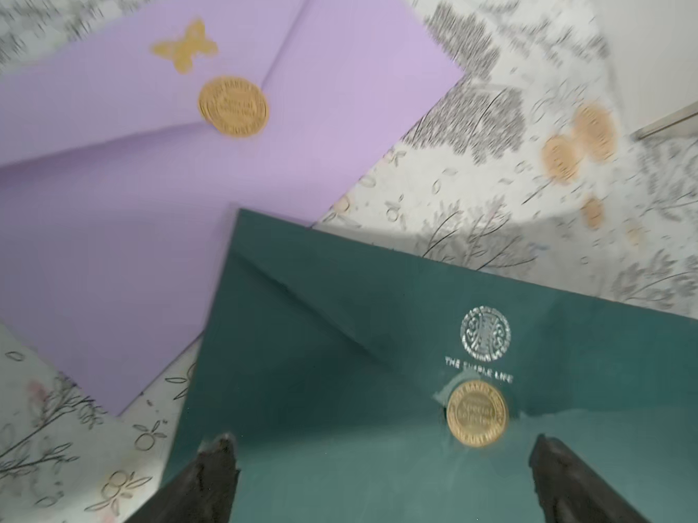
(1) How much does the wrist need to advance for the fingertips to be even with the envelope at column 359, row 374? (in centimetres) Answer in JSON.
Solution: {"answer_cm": 4.4}
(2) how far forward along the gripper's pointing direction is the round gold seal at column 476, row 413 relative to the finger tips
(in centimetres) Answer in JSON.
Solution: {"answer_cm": 3.8}
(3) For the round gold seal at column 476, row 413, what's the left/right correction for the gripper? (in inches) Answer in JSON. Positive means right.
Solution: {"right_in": 1.6}
